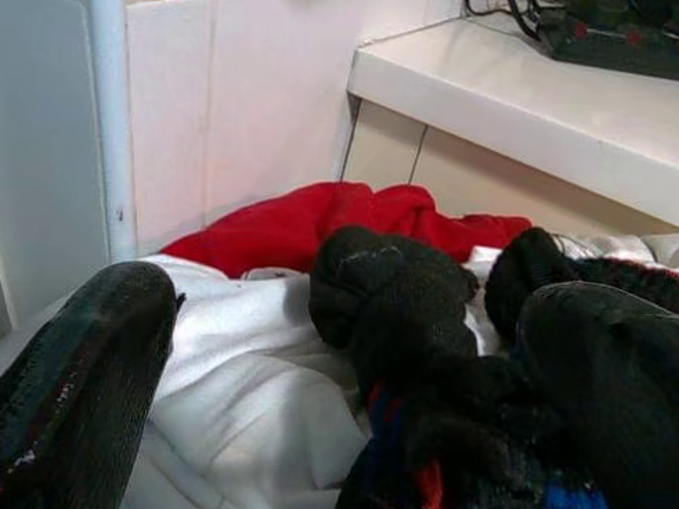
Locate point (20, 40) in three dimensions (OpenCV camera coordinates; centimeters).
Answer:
(-15.6, -10.4, 26.3)

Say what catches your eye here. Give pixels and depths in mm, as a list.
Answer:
- black sock [419, 349]: 155 mm

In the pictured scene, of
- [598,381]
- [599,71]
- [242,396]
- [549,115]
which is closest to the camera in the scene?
[598,381]

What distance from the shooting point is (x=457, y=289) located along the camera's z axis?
0.19 metres

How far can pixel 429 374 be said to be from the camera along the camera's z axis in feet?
0.48

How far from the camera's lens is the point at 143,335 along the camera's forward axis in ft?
0.28

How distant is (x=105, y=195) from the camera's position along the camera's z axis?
283 mm

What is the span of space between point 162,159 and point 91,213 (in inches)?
1.90

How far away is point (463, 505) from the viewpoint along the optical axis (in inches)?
4.60

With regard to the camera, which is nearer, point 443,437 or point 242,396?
point 443,437

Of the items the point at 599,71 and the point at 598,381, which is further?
the point at 599,71

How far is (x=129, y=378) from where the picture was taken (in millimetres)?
79

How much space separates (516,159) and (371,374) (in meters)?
0.29

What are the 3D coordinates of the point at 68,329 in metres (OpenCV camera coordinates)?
(-0.035, 0.010, 0.069)

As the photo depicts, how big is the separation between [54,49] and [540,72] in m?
0.37

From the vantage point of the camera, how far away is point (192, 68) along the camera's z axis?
285mm

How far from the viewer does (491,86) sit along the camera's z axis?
1.352 feet

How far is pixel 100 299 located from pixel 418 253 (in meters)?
0.14
